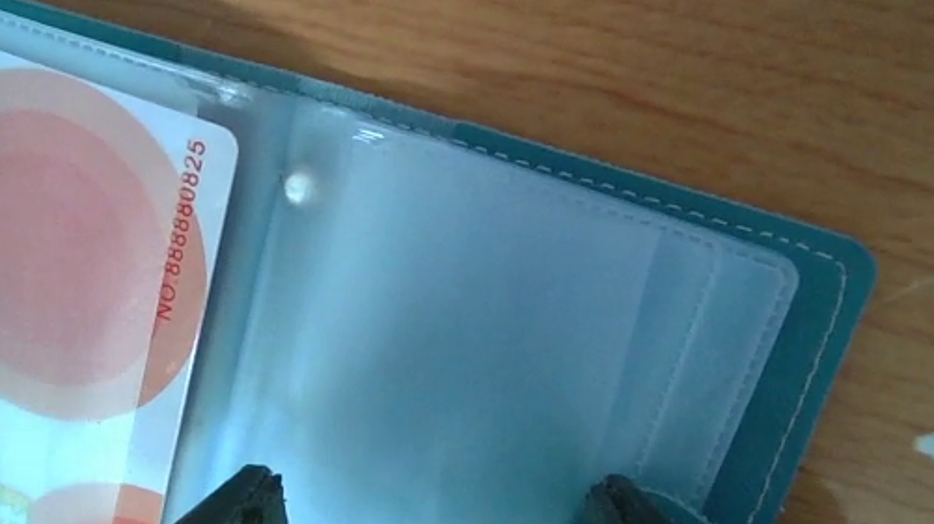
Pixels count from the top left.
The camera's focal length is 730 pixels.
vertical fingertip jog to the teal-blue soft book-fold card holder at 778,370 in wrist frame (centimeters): 1.4 up
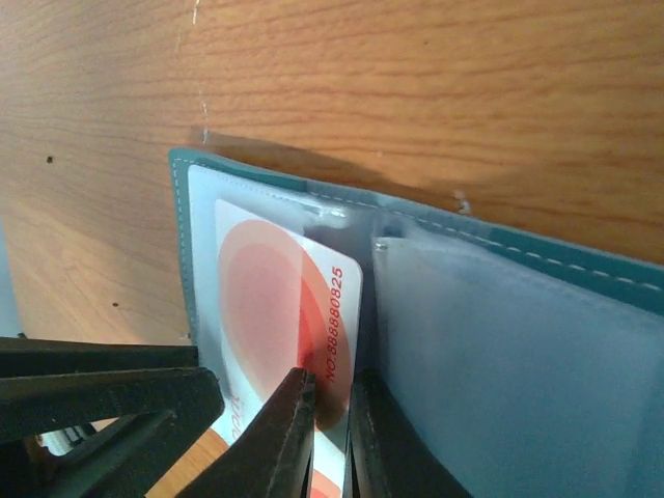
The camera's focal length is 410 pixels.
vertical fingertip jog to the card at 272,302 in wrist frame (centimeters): 1.5 up
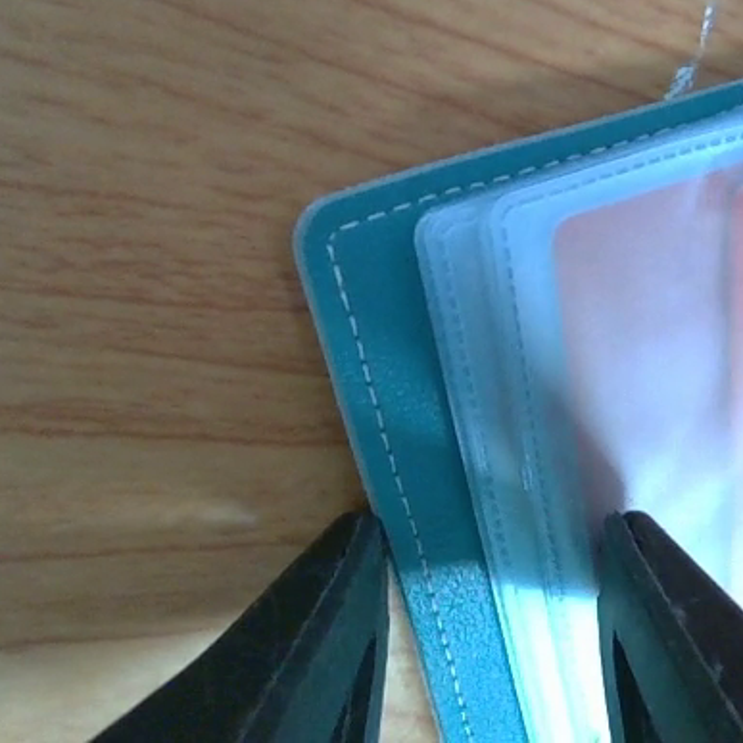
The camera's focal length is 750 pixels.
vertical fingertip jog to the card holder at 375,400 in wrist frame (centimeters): 2.3 up
